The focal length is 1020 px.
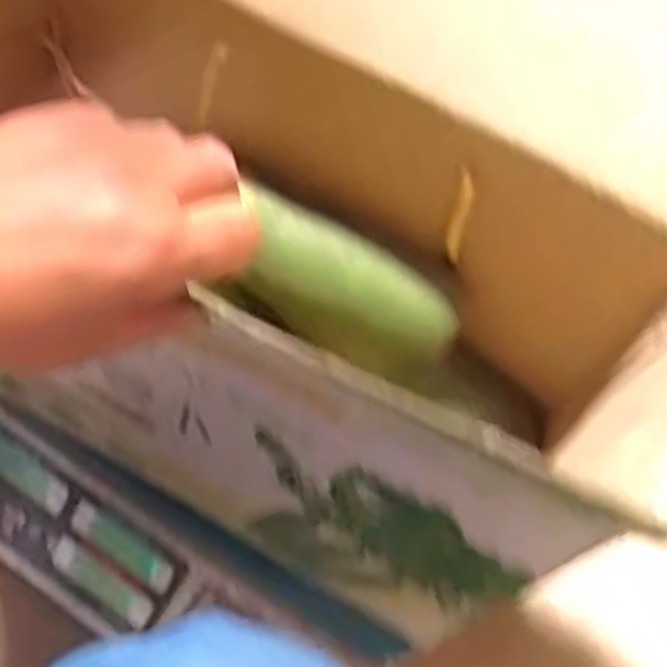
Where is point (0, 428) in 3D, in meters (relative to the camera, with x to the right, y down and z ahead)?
(-0.222, 0.064, 0.660)

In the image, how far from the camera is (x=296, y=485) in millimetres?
510

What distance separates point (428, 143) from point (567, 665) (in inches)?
16.33

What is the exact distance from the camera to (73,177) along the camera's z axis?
291 millimetres

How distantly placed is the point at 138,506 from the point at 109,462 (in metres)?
0.04

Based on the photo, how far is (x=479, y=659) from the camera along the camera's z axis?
2.374 feet

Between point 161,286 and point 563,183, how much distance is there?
9.33 inches

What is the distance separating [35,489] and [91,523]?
4.5cm

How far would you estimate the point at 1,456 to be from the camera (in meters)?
0.67

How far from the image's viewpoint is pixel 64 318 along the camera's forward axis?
11.53 inches

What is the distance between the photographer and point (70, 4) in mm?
525

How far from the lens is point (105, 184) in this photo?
0.29 m

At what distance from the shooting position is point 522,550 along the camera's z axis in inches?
17.71

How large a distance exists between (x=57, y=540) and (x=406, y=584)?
25.3 centimetres

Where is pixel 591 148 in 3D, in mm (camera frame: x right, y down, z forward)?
(114, -84, 477)

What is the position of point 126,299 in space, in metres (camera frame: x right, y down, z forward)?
(-0.062, -0.010, 0.301)

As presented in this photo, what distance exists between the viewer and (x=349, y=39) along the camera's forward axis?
1.658 feet

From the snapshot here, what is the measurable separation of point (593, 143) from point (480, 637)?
1.276 feet
